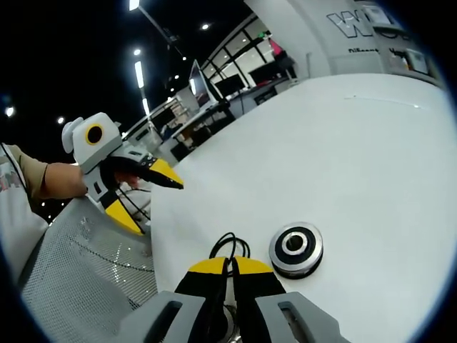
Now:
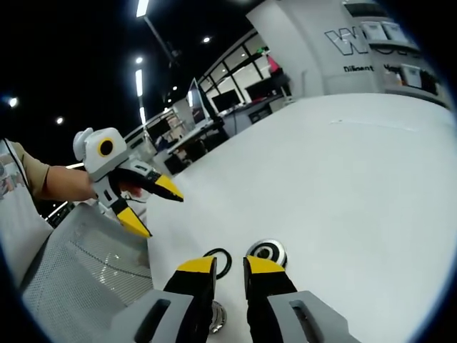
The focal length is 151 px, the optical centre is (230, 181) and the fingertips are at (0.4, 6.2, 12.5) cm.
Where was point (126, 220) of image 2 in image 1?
[113, 215]
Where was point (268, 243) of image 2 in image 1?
[300, 227]
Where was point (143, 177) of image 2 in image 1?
[137, 163]
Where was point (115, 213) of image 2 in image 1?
[104, 207]
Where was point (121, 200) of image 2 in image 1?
[110, 192]
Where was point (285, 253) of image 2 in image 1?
[321, 239]
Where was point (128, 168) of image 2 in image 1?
[122, 156]
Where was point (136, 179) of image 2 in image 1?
[130, 167]
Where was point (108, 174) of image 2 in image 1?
[99, 164]
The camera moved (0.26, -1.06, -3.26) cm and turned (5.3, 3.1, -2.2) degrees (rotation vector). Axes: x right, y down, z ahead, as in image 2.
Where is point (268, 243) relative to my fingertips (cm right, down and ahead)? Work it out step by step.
In image 1: (300, 227)
Lens distortion: too large to triangulate
Depth ≈ 14.4 cm
Right of the camera ≈ 4.0 cm
Down from the camera ≈ 6.5 cm
From the fingertips = (right, down, depth) − fingertips = (4.0, 6.5, 14.4) − (0.4, 6.2, 12.5) = (3.6, 0.3, 1.9) cm
Between the fingers? no
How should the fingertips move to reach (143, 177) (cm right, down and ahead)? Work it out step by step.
In image 1: (137, 163)
Lens distortion: too large to triangulate
Depth ≈ 20.0 cm
Right of the camera ≈ -12.9 cm
Down from the camera ≈ -0.5 cm
From the fingertips = (right, down, depth) − fingertips = (-12.9, -0.5, 20.0) − (0.4, 6.2, 12.5) = (-13.3, -6.7, 7.5) cm
Between the fingers? no
